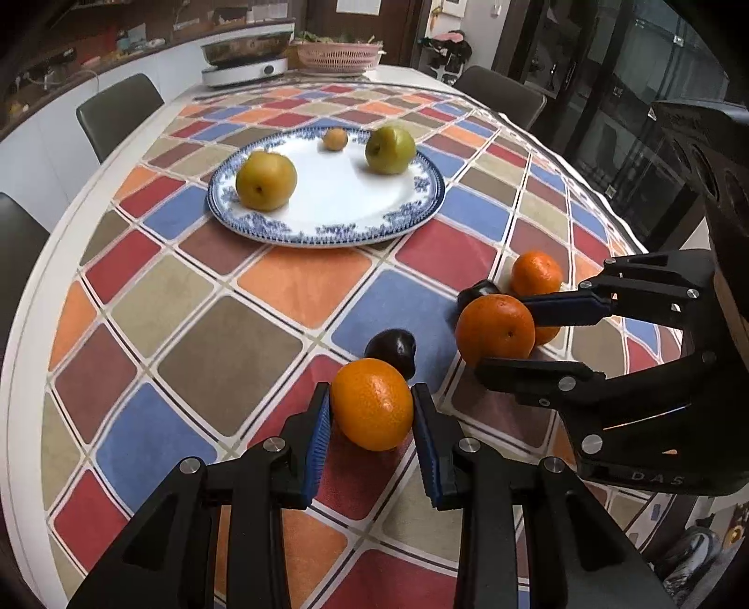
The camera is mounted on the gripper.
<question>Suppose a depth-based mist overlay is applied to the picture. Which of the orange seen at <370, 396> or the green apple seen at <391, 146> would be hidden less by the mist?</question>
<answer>The orange</answer>
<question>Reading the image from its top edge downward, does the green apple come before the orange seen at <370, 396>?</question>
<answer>Yes</answer>
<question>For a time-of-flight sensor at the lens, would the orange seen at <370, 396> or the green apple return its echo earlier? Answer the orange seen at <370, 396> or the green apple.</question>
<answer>The orange</answer>
